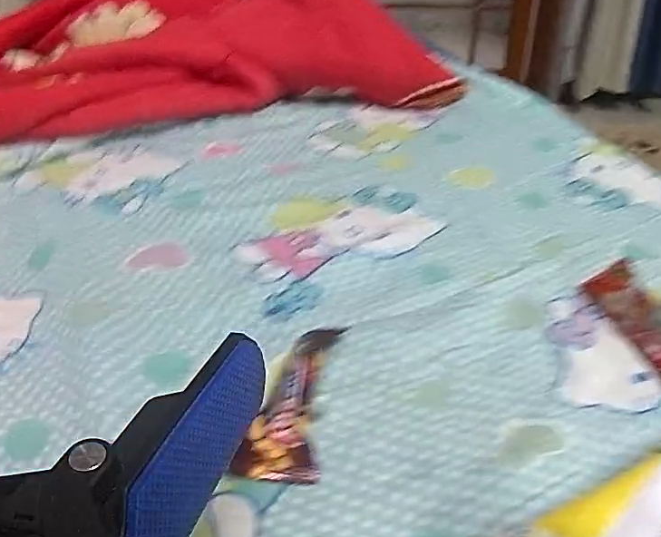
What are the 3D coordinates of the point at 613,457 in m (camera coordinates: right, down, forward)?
(0.108, 0.081, 0.196)

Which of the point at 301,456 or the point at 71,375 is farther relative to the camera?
the point at 71,375

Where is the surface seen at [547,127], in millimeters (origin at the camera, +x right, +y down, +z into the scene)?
(184, -121, 443)

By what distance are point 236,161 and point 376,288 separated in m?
0.166

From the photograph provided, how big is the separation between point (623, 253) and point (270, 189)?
22.9cm

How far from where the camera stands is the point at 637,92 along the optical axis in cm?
196.8

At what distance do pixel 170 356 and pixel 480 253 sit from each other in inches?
7.02

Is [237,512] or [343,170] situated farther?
[343,170]

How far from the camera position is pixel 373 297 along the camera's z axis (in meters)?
0.281

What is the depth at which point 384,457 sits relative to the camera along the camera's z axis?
8.18 inches

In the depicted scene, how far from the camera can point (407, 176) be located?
0.381 m

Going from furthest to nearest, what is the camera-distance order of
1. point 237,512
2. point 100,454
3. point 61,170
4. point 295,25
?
1. point 295,25
2. point 61,170
3. point 237,512
4. point 100,454

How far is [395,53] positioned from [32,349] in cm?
36.4

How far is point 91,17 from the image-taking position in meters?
0.492

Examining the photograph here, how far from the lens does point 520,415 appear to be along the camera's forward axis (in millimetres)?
219

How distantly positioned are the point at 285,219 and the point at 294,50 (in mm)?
192

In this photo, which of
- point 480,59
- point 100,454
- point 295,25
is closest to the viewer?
point 100,454

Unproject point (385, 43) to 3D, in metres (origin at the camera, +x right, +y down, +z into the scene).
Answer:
(0.042, -0.190, 0.448)

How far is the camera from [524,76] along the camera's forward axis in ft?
6.782

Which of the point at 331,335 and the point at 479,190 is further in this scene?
the point at 479,190

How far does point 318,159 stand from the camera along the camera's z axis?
0.401 metres

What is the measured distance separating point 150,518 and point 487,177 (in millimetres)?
350

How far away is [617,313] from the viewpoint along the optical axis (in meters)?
0.260
